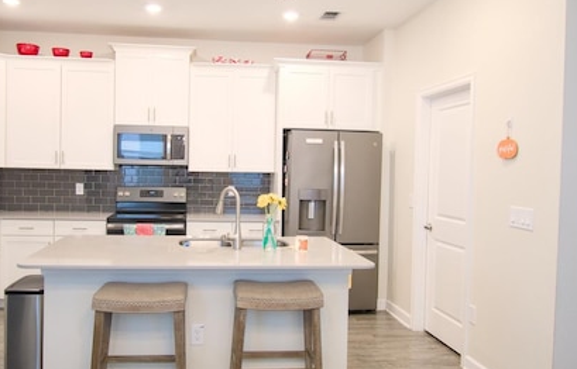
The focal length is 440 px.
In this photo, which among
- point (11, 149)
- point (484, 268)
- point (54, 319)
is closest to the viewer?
point (54, 319)

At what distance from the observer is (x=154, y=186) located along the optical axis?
4.58m

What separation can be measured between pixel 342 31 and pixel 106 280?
10.8 ft

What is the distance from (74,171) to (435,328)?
3.78 meters

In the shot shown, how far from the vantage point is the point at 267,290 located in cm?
238

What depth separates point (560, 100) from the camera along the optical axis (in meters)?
2.44

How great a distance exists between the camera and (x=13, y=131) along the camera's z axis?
4003 millimetres

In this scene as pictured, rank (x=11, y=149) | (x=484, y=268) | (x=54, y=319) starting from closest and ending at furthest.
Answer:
(x=54, y=319) < (x=484, y=268) < (x=11, y=149)

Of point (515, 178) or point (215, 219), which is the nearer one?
point (515, 178)

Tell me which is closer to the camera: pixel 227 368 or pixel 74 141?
pixel 227 368

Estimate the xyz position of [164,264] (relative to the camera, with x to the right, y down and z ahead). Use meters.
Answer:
(-0.66, 0.42, 2.30)

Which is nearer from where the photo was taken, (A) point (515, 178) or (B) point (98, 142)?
(A) point (515, 178)

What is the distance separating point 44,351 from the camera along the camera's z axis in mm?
2397

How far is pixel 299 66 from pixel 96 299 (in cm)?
300

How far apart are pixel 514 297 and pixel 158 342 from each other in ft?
6.88

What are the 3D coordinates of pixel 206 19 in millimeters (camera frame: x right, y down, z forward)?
(-770, -1546, 3997)

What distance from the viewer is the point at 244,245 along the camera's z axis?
3.04m

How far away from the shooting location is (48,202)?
4.44 meters

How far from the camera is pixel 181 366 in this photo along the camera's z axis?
2.22 metres

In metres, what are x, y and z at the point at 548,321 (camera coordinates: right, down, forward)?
(1.36, 0.73, 2.55)

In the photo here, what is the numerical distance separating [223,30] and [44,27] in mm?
1830

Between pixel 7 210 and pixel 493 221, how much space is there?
440 cm

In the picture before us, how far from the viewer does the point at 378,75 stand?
450 centimetres
